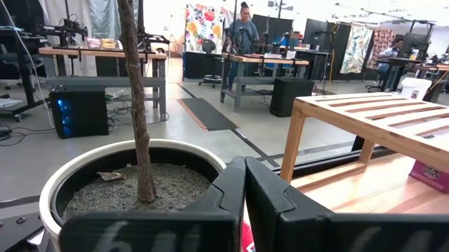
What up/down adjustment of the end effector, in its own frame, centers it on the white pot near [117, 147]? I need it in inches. down by 2.8 inches
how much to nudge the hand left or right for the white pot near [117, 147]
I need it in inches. left by 6.1 inches
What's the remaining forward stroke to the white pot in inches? 7.0 inches
